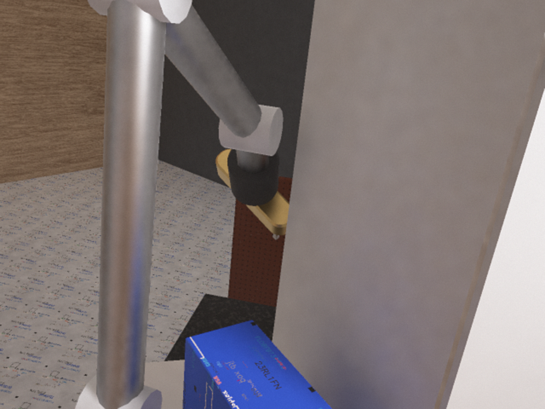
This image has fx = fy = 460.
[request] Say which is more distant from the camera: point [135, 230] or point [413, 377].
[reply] Point [135, 230]
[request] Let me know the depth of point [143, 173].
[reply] About 349 millimetres
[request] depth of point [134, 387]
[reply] About 404 millimetres
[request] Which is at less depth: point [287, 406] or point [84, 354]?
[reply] Point [287, 406]
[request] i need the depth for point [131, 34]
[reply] About 317 millimetres
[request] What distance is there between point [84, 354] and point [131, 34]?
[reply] About 1885 millimetres
